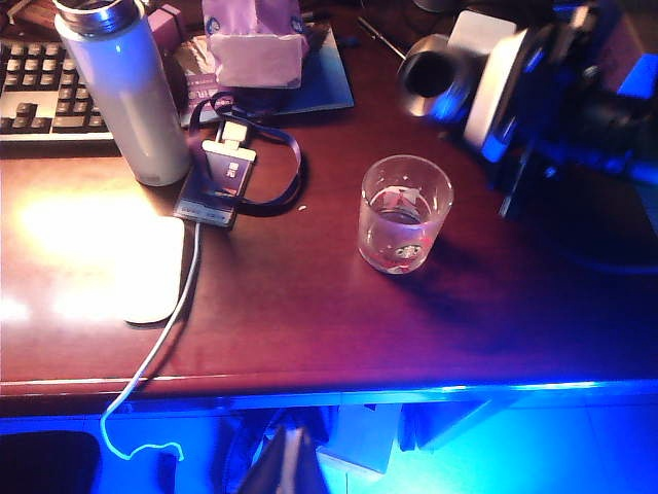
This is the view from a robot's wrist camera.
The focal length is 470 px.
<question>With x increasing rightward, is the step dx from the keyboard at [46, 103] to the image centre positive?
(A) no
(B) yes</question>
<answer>B</answer>
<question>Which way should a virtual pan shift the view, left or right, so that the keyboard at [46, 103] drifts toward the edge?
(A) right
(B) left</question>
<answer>A</answer>
